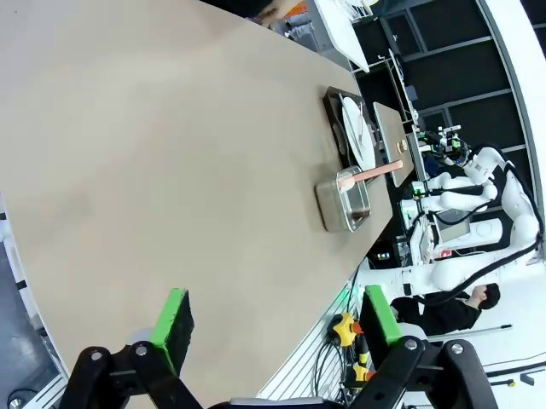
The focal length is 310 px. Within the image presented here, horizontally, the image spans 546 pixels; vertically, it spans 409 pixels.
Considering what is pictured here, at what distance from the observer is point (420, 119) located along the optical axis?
4260 mm

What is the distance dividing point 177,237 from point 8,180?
18.7cm

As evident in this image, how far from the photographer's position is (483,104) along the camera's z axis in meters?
3.658

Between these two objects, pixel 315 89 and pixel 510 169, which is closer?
pixel 315 89

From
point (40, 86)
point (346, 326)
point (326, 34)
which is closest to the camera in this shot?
point (40, 86)

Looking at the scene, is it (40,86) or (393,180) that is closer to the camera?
(40,86)

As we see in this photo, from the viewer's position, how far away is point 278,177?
0.521 m

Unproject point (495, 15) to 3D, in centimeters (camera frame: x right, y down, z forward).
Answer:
(331.0, -287.5, 304.7)

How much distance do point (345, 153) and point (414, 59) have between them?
4366mm

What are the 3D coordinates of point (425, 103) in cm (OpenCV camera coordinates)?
(234.0, -161.9, 414.5)

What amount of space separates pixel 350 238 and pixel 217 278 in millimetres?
454

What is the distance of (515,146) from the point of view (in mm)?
3550

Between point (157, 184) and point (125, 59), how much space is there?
0.154 meters

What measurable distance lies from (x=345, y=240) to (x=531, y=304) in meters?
4.091

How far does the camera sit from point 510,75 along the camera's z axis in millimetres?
3242

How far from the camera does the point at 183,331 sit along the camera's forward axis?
0.124m

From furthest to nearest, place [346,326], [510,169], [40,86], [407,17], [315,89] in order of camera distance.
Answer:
1. [407,17]
2. [510,169]
3. [346,326]
4. [315,89]
5. [40,86]

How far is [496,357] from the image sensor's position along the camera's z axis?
8.507ft

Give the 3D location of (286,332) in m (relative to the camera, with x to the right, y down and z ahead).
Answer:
(0.022, 0.191, 0.453)

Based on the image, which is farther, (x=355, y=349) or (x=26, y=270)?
(x=355, y=349)

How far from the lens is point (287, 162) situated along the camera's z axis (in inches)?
21.80

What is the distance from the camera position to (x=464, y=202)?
1.802m

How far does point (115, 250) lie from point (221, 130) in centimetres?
22.9
